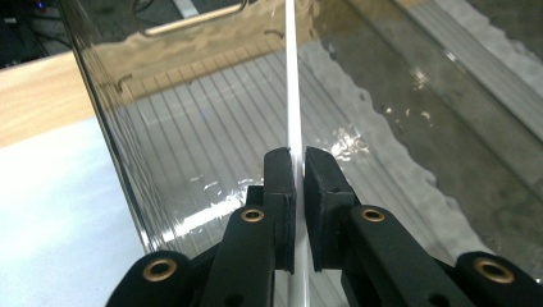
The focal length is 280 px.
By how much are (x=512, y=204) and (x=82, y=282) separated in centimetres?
24.9

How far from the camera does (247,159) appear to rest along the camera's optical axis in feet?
0.65

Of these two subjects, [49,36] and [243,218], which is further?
[49,36]

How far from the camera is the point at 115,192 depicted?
0.18 m

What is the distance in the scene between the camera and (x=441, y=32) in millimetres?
275

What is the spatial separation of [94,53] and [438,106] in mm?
225

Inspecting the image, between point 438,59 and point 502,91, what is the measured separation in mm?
141

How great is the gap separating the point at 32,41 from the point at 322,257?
136.2cm

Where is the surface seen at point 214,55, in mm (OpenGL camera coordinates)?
(-49, 84, -238)

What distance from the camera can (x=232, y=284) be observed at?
0.165ft

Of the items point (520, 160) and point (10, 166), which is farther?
point (10, 166)

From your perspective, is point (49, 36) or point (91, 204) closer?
point (91, 204)

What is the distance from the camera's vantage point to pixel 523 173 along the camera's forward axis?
0.14 meters

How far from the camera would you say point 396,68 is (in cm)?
18.6

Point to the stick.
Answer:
(293,83)

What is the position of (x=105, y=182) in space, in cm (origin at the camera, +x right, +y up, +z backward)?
(-11.1, -1.9, -18.4)

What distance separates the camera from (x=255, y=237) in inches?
2.48

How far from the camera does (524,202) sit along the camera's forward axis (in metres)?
0.15
